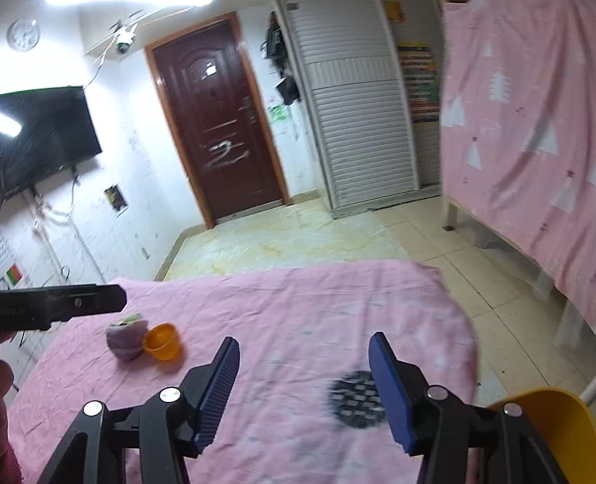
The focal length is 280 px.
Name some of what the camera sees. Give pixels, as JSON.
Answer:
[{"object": "yellow container", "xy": [568, 442]}]

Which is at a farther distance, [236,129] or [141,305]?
[236,129]

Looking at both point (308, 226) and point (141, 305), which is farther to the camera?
point (308, 226)

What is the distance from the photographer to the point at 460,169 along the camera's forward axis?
1327mm

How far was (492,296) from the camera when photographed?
107.6 cm

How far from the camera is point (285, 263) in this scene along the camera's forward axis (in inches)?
70.61

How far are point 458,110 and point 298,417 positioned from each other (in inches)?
63.73

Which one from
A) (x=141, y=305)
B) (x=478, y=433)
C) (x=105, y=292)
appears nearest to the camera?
(x=478, y=433)

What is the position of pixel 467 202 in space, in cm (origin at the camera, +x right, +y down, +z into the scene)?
(95.5, -24.7, 133.7)

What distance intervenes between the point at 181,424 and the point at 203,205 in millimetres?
2726

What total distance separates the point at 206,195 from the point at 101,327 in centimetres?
245.3

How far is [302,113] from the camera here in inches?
74.66

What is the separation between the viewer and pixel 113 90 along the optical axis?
169.2 cm

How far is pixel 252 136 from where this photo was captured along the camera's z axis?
2.416 m

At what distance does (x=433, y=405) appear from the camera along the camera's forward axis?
0.211ft

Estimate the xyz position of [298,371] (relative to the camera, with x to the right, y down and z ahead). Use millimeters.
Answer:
(0, 102, 200)

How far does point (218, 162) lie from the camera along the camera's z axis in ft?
8.168

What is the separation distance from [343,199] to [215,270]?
111.0 centimetres
